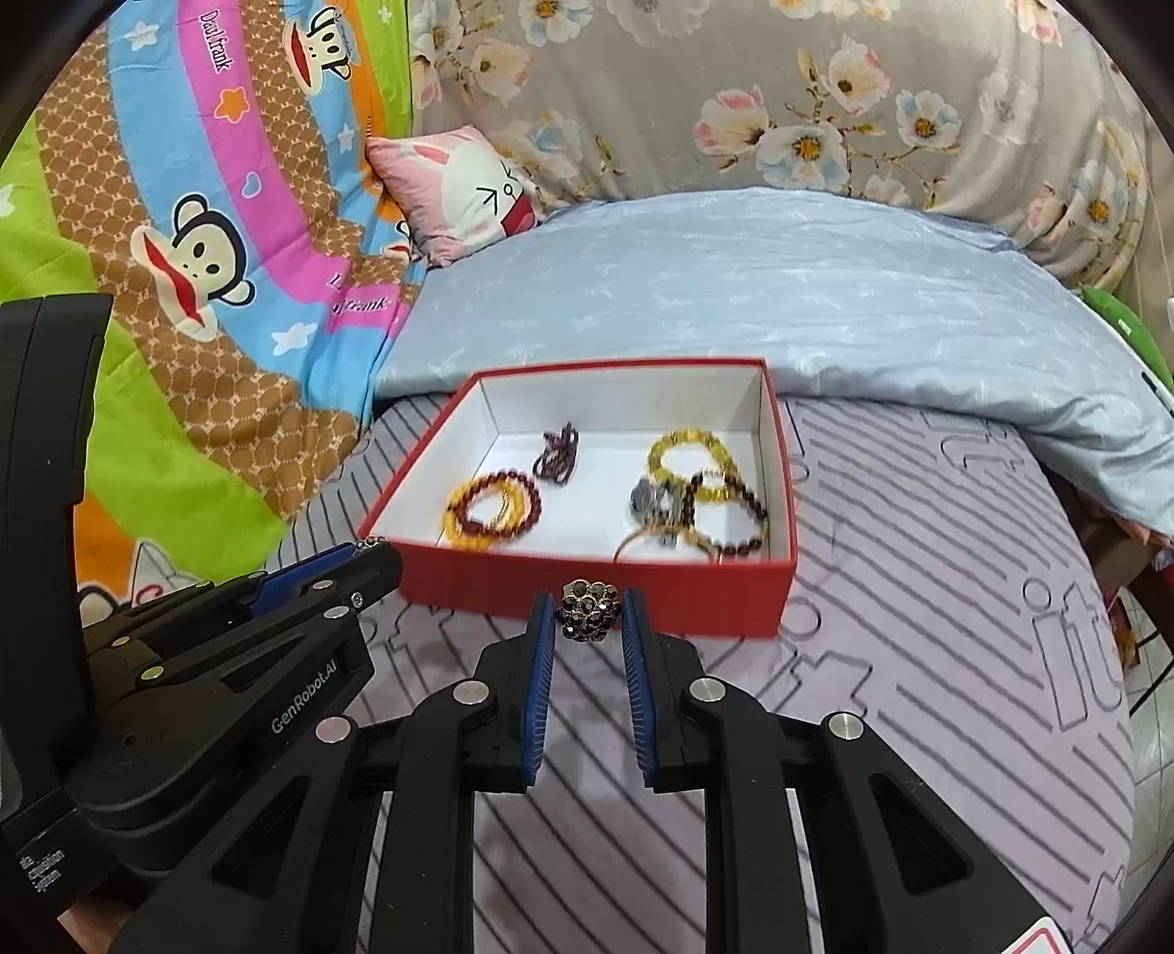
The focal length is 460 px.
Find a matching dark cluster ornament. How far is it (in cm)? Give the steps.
Location: (587, 611)
Opposite edges: (578, 641), (599, 580)
Size in the image = sqrt((599 - 578)**2 + (641 - 580)**2) = 65 px
True size ~ 1.8 cm
Distance from the camera = focal length * true size / size in the image = 460 * 1.8 / 65 = 12.7 cm
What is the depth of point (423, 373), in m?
0.447
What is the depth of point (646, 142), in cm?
81.2
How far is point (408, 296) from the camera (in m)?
0.631
